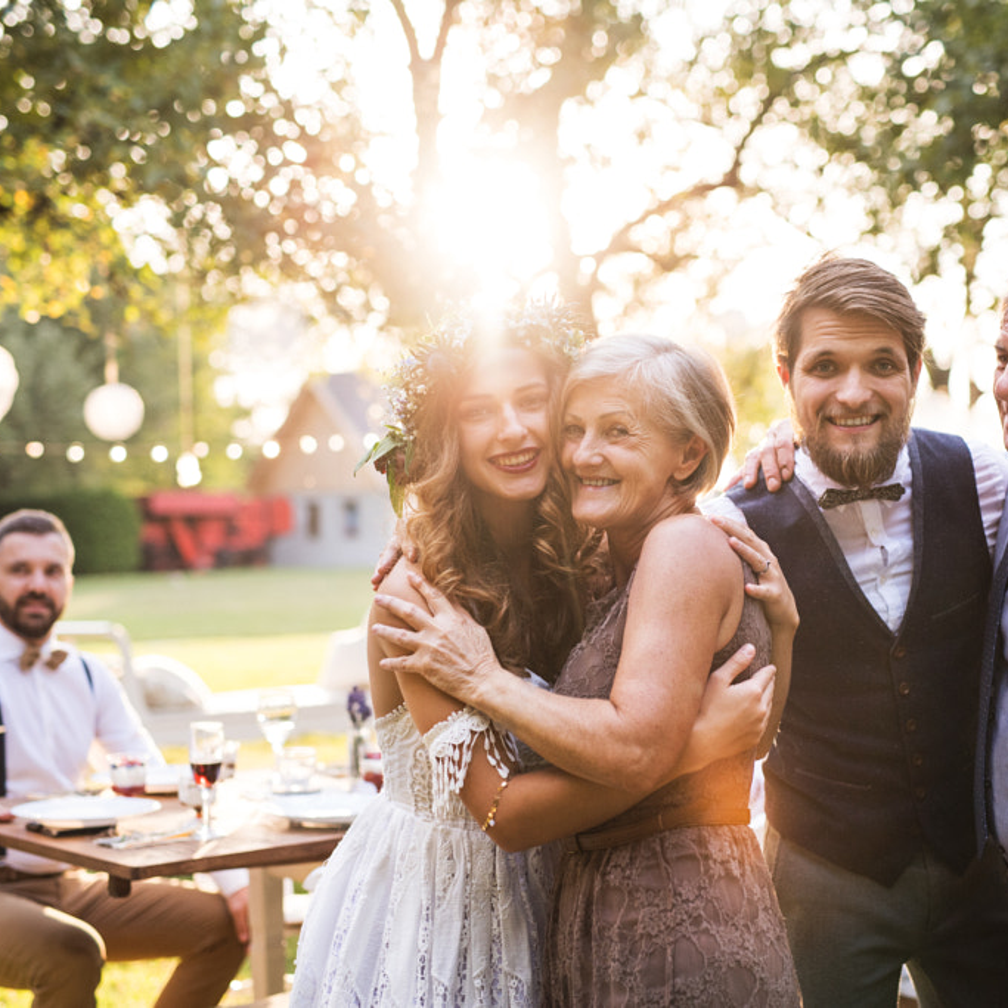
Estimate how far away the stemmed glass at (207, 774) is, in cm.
338.7
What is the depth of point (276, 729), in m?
3.695
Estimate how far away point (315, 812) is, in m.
3.504
